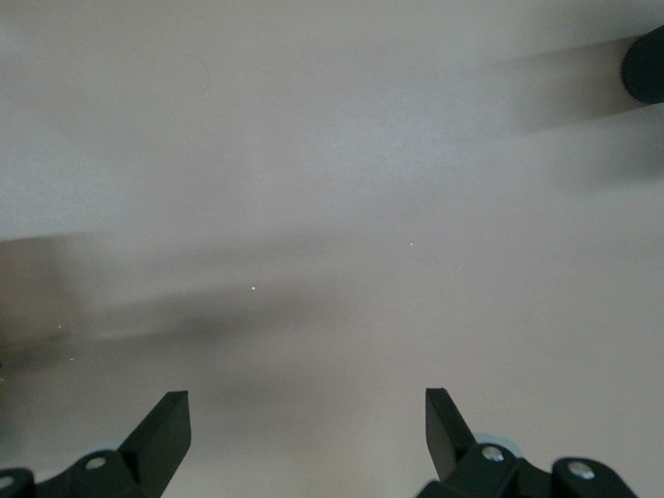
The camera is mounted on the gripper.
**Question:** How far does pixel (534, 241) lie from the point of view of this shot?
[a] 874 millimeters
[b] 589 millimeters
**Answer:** b

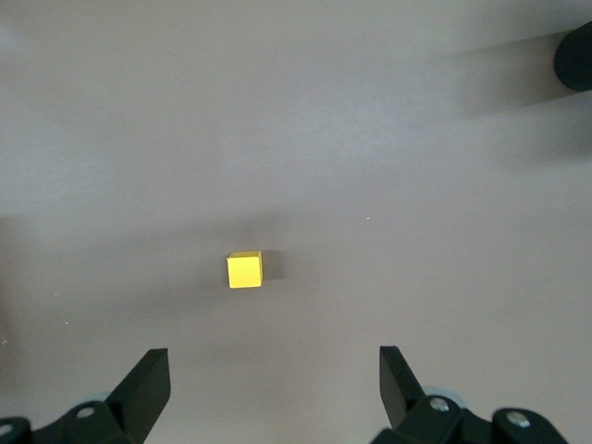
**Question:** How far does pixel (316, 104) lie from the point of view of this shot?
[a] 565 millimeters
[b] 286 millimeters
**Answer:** a

